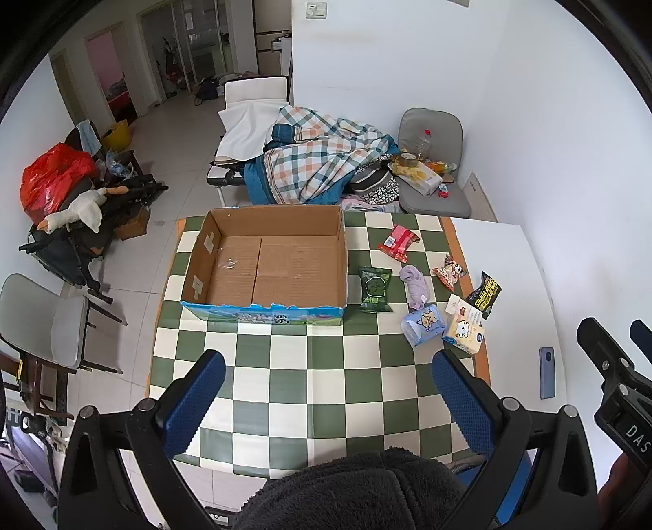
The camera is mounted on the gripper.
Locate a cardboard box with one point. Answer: (269, 265)
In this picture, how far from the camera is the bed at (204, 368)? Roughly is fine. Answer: Not in frame
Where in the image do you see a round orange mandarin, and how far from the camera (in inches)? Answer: Not in this picture
